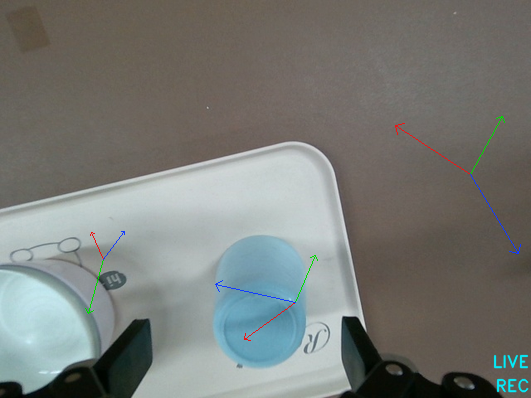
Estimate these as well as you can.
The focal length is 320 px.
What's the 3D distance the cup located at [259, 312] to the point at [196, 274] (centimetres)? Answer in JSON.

{"result_cm": 9.7}

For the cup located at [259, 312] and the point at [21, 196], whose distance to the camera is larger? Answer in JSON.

{"result": "point at [21, 196]"}

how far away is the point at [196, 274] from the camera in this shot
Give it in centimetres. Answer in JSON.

{"result_cm": 26.9}

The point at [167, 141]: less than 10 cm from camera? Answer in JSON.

{"result": false}

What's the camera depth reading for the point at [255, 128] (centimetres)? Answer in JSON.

{"result_cm": 25.7}

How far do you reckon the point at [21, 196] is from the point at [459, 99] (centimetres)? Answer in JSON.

{"result_cm": 36.4}

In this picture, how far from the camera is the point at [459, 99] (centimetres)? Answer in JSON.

{"result_cm": 25.9}

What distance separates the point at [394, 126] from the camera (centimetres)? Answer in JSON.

{"result_cm": 26.0}

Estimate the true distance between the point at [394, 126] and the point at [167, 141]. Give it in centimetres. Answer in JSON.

{"result_cm": 18.4}

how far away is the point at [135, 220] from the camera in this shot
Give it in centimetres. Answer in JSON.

{"result_cm": 26.2}

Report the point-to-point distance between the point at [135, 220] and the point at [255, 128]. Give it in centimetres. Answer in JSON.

{"result_cm": 12.2}

